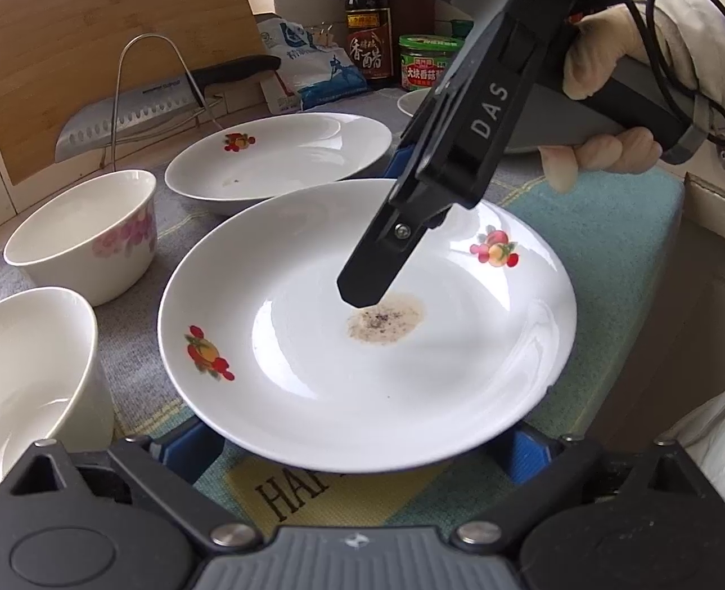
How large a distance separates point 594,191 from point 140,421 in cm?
35.2

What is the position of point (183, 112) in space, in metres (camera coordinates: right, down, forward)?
(-0.204, -0.212, 0.419)

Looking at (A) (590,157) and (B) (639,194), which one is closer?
(A) (590,157)

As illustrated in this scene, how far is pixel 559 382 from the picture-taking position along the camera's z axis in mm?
165

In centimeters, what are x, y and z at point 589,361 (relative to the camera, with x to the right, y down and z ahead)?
(10.6, 3.0, 17.3)

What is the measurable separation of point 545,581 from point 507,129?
4.49 inches

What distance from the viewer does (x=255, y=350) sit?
0.573 feet

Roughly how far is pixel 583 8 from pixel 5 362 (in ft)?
1.010

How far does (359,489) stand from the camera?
5.39 inches

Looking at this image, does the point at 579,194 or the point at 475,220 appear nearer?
the point at 475,220

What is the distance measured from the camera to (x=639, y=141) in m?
0.160

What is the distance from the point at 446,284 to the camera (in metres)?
0.194

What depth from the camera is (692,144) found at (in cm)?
16.0

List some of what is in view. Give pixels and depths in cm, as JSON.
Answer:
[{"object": "white plate", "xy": [373, 373], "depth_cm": 16.4}, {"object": "knife", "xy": [136, 114], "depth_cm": 37.8}, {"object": "cutting board", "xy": [97, 41], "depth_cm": 32.7}, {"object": "jar", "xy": [426, 61], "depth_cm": 50.4}]

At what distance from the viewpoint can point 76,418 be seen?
106 millimetres

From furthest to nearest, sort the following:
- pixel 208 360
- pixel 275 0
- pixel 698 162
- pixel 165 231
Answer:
pixel 275 0 → pixel 698 162 → pixel 165 231 → pixel 208 360

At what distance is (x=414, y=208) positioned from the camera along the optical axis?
131mm

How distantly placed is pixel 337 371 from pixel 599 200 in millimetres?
258
